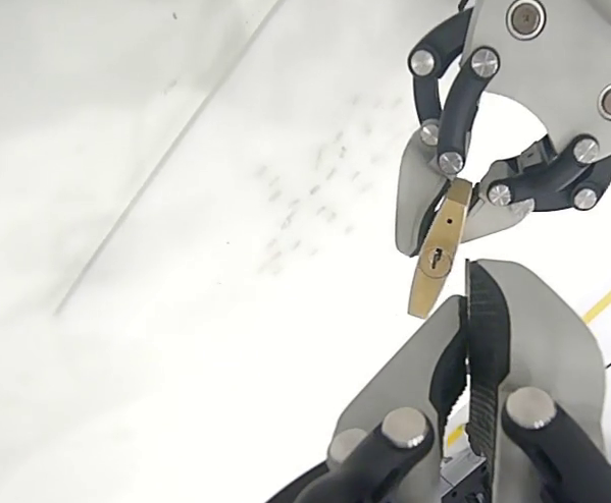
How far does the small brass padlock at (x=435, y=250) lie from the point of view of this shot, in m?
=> About 0.168 meters
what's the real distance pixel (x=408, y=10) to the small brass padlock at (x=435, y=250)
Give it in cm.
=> About 16.0 centimeters
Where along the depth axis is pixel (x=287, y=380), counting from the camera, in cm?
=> About 42.5 centimeters
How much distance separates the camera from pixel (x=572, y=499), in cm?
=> About 6.2 centimeters
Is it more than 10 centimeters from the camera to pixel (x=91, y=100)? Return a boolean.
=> True
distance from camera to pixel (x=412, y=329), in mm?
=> About 430 millimeters
